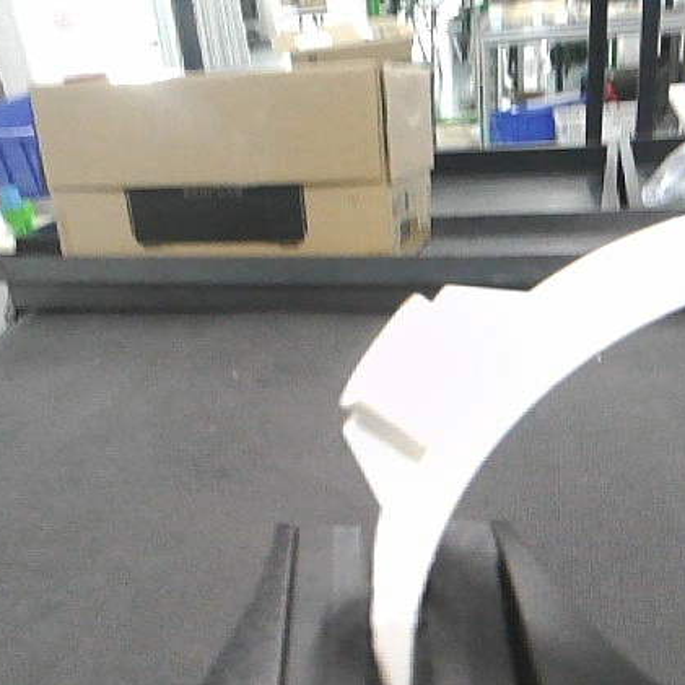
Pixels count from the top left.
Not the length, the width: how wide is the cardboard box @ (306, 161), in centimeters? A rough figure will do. approx. 22cm
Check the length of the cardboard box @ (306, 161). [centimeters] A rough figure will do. approx. 51cm
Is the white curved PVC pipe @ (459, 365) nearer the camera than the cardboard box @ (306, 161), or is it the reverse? the white curved PVC pipe
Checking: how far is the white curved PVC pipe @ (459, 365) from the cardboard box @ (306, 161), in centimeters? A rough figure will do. approx. 91cm
